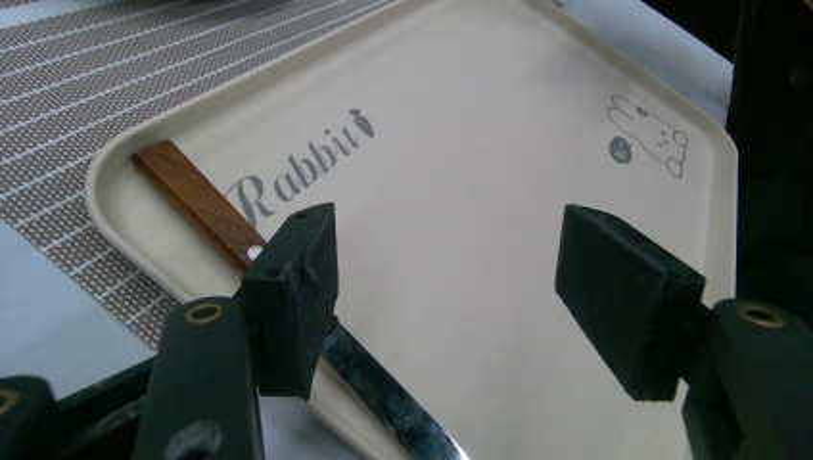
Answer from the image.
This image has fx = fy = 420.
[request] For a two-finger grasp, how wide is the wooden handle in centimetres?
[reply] 1.4 cm
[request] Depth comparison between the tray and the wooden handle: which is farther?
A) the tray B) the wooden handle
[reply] A
